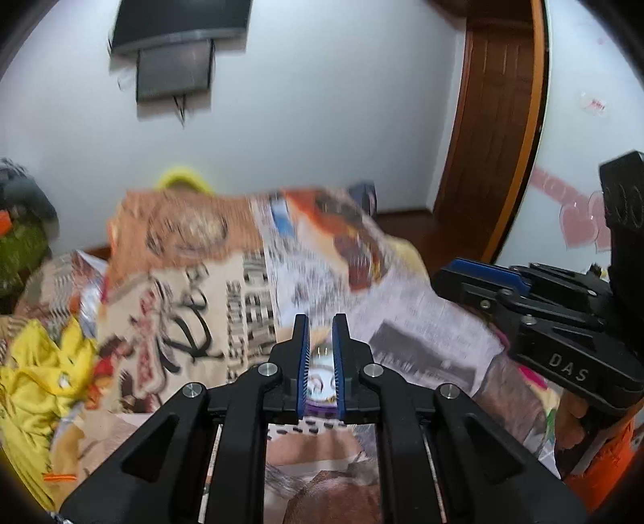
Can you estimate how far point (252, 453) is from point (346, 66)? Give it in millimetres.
About 1666 mm apart.
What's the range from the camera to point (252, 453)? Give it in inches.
I'd say 1.7 in.
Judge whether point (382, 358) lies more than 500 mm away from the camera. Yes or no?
No.
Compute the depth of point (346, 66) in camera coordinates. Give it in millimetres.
It's 1167 mm away.
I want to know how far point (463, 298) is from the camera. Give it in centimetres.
About 11.9 cm from the camera.
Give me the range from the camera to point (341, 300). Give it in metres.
Its depth is about 0.420 m.
